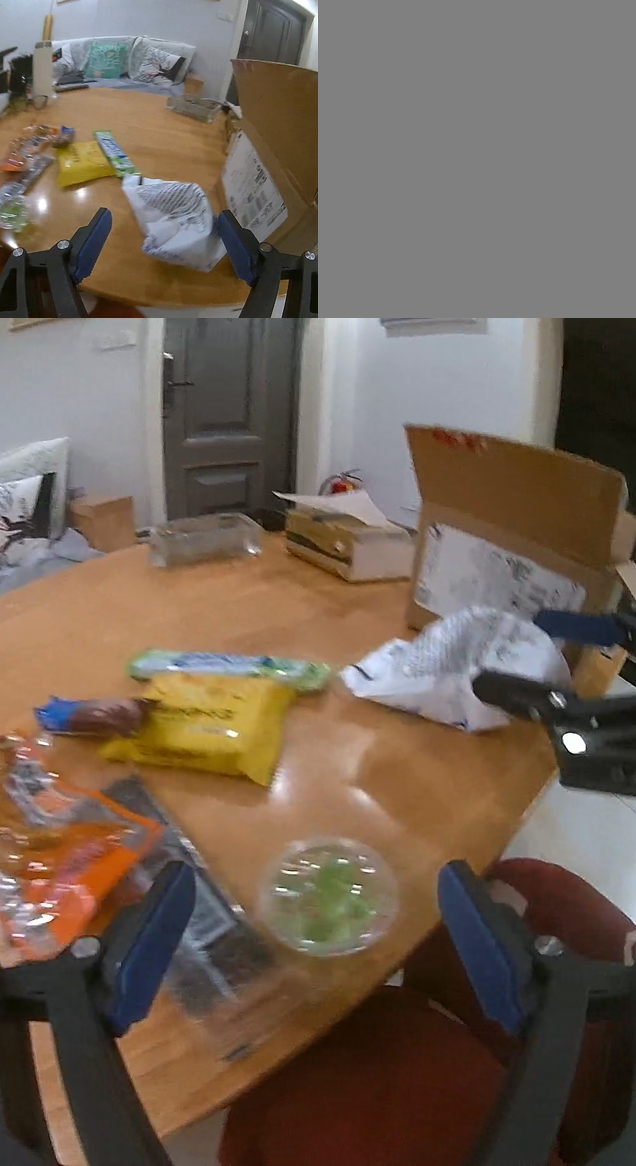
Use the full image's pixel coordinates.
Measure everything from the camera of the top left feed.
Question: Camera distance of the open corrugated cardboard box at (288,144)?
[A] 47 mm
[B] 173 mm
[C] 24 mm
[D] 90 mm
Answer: [D] 90 mm

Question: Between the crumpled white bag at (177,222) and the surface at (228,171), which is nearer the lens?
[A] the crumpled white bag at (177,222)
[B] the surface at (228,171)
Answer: [A] the crumpled white bag at (177,222)

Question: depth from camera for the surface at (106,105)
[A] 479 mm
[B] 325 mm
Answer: [A] 479 mm

